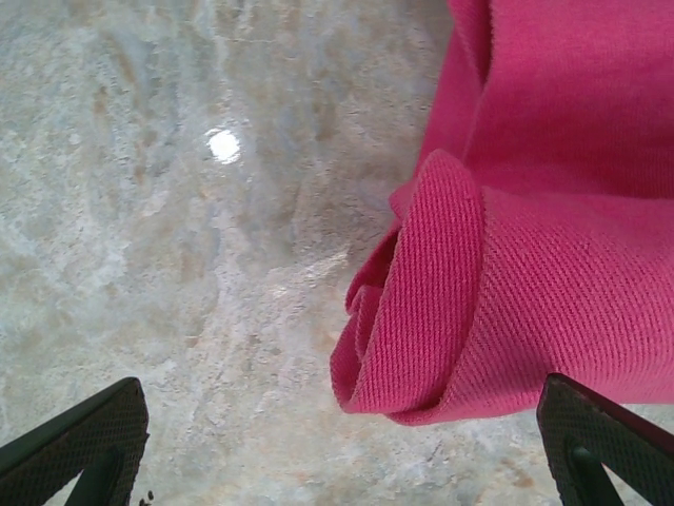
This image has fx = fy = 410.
Taking depth into account, the long pants at x=442, y=306 and the spot at x=536, y=149 are 9.3 centimetres apart.
From the viewpoint of this photo, the spot at x=659, y=358 is 9.8 centimetres away.
The scene depth at the long pants at x=442, y=306 is 10.0 centimetres.
The picture puts the spot at x=308, y=381 at a depth of 23.1 centimetres.
The picture puts the spot at x=516, y=143 at a depth of 15.6 centimetres.
Of the spot at x=249, y=339 and the spot at x=536, y=149, the one sitting further away is the spot at x=249, y=339.
The distance from the camera to the spot at x=154, y=452 comes out to 25.6 centimetres.
